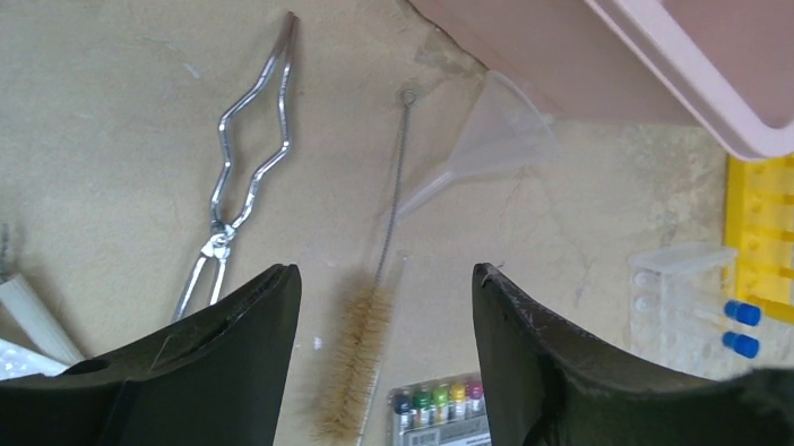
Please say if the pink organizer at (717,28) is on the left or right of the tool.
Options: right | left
right

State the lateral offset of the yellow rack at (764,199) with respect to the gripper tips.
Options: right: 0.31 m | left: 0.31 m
right: 0.31 m

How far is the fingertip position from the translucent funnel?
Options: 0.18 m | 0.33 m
0.18 m

